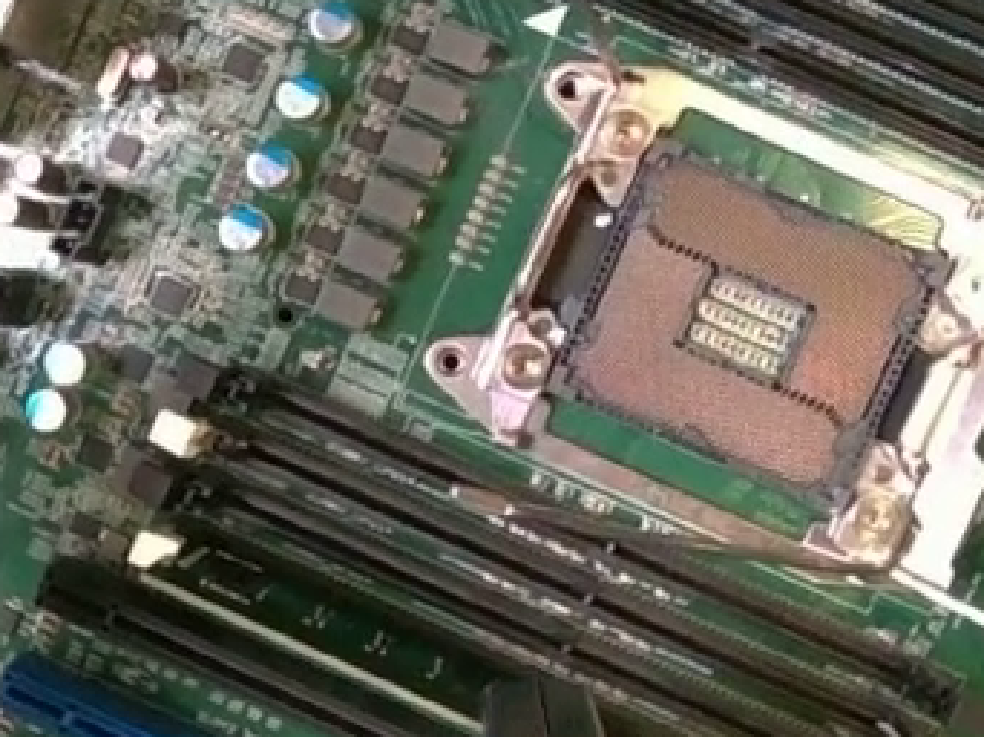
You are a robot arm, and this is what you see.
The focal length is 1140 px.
### Does the processor socket at x=749, y=320 fit in 0.03 m of space side to side?
(A) No
(B) Yes
A

